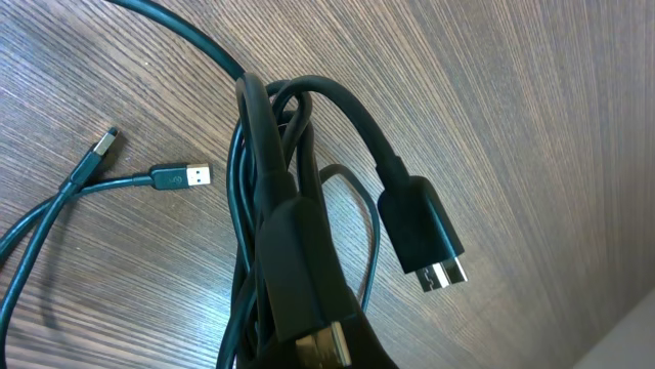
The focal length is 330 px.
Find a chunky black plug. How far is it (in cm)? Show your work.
Pixel: (426, 242)
Opposite edges: (398, 180), (445, 286)
Size in pixels = √((445 - 398)² + (286 - 180)²) = 116 px
Actual size ≈ 2.9 cm
Distance from the camera = focal length · actual size / size in pixels = 330 · 2.9 / 116 = 8.2 cm
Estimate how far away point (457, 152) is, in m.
0.28
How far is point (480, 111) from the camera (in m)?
0.27
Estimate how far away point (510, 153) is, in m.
0.31
